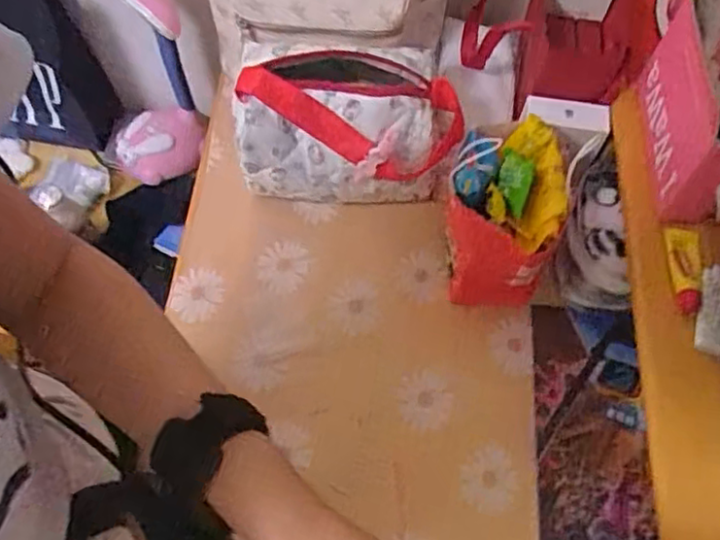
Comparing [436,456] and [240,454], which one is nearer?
[240,454]

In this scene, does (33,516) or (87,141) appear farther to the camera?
(87,141)

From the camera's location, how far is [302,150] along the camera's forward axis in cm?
64.7

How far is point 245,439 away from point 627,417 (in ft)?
1.479

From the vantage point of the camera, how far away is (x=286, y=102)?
61.9 centimetres

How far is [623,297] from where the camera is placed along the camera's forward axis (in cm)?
62.4

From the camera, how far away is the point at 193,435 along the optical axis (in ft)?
1.069

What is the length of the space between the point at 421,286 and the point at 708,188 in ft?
0.932

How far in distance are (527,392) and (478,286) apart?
0.384ft

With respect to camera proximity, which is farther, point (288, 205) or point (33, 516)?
point (288, 205)

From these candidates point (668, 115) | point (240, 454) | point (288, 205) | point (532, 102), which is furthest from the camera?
point (288, 205)

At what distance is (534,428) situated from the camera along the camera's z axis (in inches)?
24.48

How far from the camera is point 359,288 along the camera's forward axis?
2.243ft

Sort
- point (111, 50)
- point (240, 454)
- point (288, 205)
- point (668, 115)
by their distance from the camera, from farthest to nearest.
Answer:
point (111, 50), point (288, 205), point (668, 115), point (240, 454)

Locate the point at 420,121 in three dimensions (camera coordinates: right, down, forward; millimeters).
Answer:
(57, -141, 627)

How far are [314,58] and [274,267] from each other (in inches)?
8.30

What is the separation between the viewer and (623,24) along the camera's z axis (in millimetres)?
639

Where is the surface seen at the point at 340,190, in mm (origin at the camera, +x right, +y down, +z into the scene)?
(-20, -81, 680)

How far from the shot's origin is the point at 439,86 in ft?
2.103

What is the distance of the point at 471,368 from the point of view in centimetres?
64.9

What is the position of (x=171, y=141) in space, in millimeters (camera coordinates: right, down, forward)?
(-272, -186, 963)

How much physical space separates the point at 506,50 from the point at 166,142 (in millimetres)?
508

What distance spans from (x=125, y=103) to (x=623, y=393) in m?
0.803
